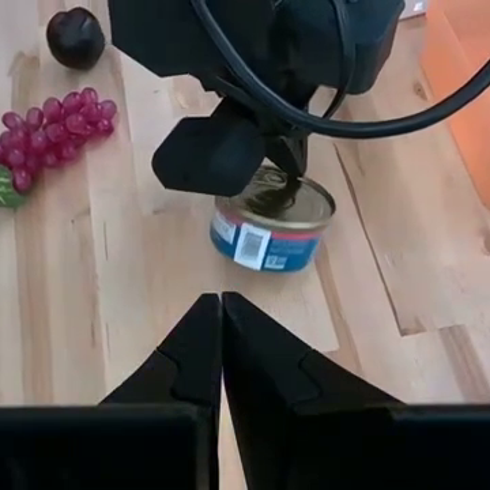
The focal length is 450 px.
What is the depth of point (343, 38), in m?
0.21
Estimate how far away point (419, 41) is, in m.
0.40
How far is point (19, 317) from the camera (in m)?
0.38
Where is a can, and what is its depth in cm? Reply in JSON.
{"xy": [271, 222], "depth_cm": 28.6}
